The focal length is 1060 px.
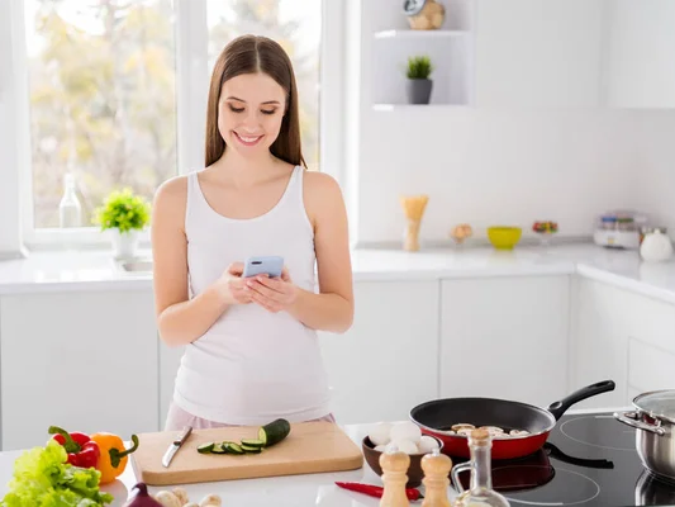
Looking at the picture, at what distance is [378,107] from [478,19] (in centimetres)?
48

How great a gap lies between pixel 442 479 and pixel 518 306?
2.36m

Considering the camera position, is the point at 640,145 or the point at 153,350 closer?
the point at 153,350

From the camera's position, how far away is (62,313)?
10.7 ft

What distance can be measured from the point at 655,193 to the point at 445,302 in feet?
4.02

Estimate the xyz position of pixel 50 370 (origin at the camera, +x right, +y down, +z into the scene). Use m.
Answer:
(-0.89, 0.36, 3.26)

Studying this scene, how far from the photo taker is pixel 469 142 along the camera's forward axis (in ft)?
13.7

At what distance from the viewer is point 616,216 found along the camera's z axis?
4174 mm

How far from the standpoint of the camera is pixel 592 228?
4.37 m

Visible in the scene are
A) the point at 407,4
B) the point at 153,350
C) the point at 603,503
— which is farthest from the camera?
the point at 407,4

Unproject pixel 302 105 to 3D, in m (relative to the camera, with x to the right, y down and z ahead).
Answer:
(-0.14, -0.58, 4.14)

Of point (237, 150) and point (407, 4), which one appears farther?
point (407, 4)

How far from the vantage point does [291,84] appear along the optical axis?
2155 millimetres

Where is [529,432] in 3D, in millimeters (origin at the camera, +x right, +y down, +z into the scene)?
(325, 303, 1798)

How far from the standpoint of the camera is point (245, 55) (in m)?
2.09

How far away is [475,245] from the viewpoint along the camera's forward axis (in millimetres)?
4214

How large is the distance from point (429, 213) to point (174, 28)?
3.97 feet

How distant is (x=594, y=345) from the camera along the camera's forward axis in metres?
3.63

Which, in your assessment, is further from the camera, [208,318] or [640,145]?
[640,145]

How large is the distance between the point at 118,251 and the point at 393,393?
108 cm

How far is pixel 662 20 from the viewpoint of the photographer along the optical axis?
3698 millimetres

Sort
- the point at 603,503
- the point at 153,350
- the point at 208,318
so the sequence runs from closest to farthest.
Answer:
the point at 603,503
the point at 208,318
the point at 153,350

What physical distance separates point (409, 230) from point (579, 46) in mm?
934
